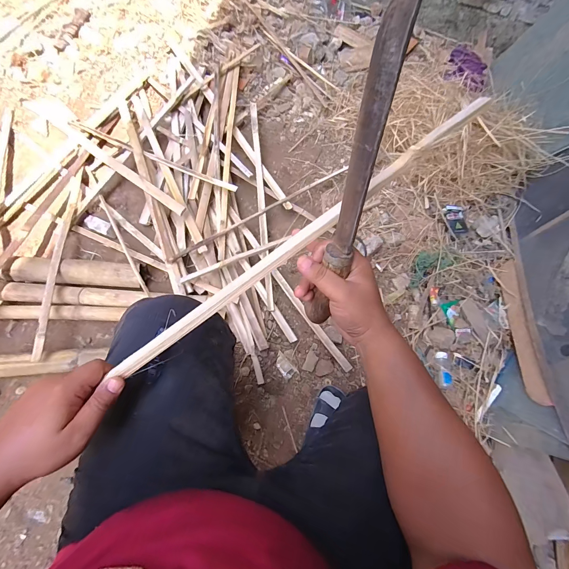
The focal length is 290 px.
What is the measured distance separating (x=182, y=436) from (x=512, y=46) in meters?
1.970

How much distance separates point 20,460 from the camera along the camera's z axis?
0.260 metres

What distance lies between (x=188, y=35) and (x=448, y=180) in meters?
1.242

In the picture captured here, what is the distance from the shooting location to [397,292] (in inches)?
35.68

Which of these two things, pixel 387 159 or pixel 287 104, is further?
pixel 287 104

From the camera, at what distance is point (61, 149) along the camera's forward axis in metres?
1.019

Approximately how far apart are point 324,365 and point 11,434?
0.663 m

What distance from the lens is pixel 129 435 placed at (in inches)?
13.83

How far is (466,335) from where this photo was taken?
0.841 m

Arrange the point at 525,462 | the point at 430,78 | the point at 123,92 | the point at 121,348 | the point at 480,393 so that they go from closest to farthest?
the point at 121,348, the point at 525,462, the point at 480,393, the point at 430,78, the point at 123,92

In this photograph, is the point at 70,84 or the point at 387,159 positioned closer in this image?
the point at 387,159

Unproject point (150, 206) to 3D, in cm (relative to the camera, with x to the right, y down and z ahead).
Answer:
(-40.4, -23.5, 87.7)

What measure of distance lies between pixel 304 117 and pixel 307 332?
0.878 metres

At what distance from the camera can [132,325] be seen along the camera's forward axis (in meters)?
0.414

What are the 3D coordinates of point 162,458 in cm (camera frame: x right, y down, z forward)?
(-14.8, 21.2, 35.3)

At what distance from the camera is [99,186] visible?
980mm

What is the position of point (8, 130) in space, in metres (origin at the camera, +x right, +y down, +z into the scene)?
(-1.010, -0.563, 1.063)

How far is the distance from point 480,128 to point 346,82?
0.595m

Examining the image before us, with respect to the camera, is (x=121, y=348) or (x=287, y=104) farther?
(x=287, y=104)

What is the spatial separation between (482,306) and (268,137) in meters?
0.948

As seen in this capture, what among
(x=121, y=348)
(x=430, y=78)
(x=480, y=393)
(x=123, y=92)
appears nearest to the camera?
(x=121, y=348)

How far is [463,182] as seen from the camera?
968 mm

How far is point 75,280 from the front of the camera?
79.4 centimetres
